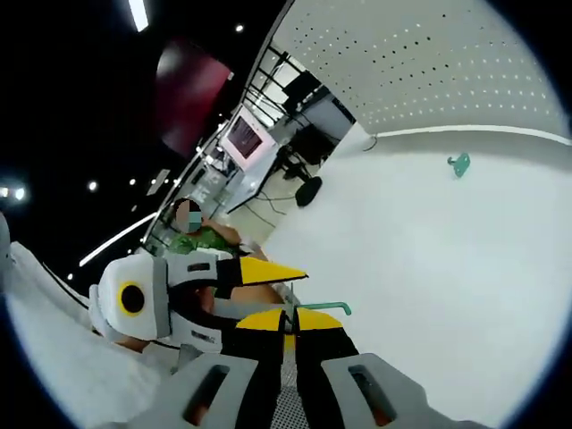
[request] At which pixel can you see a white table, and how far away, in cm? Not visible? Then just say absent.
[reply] [429, 259], 17.8 centimeters
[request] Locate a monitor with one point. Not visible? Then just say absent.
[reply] [246, 138]
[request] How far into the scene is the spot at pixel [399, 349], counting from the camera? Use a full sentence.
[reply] The estimated depth of the spot at pixel [399, 349] from the camera is 14.3 centimeters.
